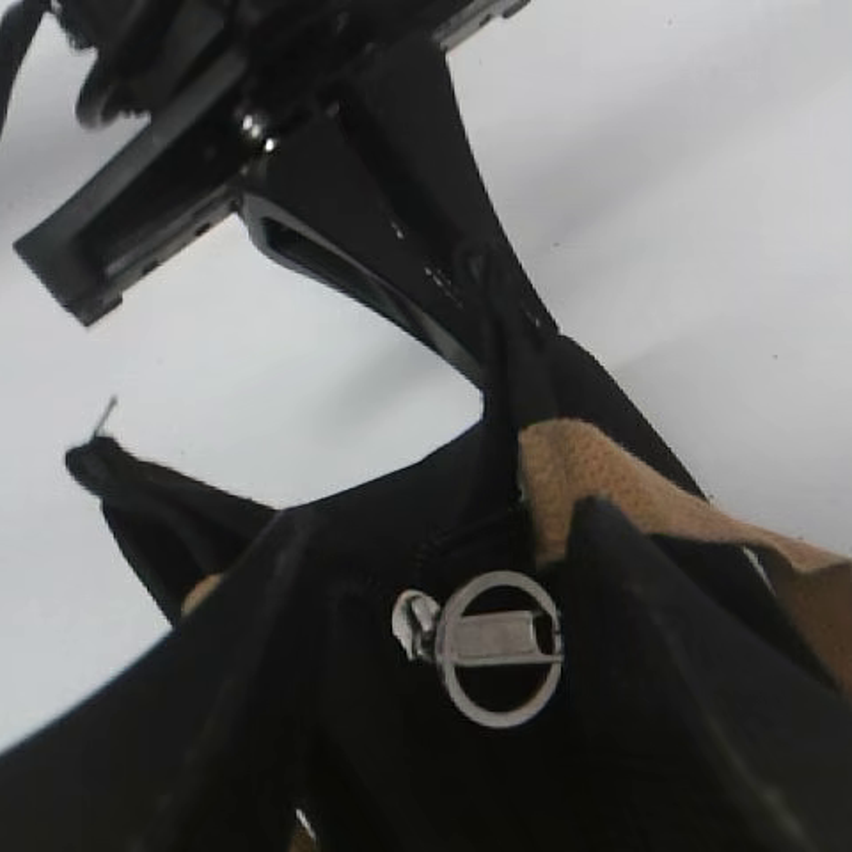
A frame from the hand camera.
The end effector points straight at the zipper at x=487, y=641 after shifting 0.7 cm right and 2.3 cm down.
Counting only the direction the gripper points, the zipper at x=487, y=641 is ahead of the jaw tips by 1.3 cm.
